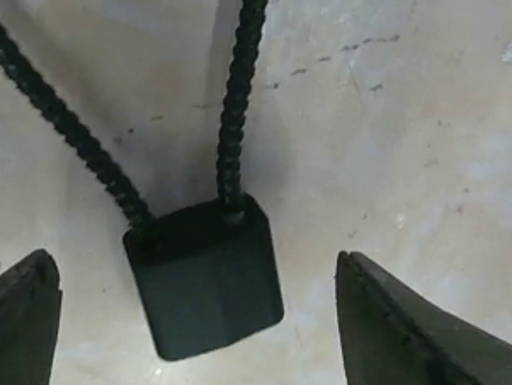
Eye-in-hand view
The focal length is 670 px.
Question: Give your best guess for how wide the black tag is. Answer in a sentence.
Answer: In reality, the black tag is 3.3 centimeters wide.

